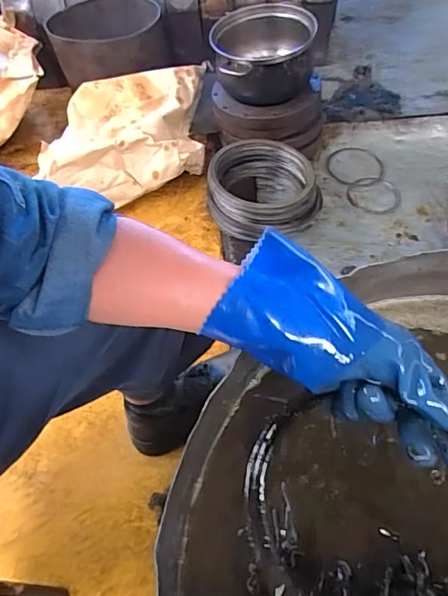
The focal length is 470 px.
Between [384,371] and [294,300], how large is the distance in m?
0.081

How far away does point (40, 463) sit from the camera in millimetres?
780

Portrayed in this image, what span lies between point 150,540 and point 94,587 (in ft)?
0.303

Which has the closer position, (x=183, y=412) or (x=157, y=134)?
(x=183, y=412)

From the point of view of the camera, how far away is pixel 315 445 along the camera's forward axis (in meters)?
0.474

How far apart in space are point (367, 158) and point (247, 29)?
39.9 centimetres

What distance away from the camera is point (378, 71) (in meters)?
1.330

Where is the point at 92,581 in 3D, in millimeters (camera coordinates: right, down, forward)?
(-182, 389, 689)

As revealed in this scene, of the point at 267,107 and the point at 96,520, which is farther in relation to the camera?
the point at 267,107

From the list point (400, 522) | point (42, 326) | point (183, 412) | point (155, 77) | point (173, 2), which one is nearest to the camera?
point (42, 326)

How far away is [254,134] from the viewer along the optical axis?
98.6 cm

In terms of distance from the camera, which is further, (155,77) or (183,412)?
(155,77)

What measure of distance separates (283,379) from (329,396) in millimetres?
124

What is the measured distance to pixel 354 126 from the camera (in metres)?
1.107

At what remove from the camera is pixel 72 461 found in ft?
2.551

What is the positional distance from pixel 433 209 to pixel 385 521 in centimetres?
74.3

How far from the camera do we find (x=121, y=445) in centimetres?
78.5

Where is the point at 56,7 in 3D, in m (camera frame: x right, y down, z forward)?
(-0.474, -0.823, 1.280)

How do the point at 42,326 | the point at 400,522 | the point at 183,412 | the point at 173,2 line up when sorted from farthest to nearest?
the point at 173,2
the point at 183,412
the point at 400,522
the point at 42,326

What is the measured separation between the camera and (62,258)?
328mm

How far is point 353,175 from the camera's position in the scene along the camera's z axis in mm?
1049

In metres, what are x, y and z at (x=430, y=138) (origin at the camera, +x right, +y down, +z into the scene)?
(0.487, -0.378, 1.092)

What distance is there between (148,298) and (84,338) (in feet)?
0.291
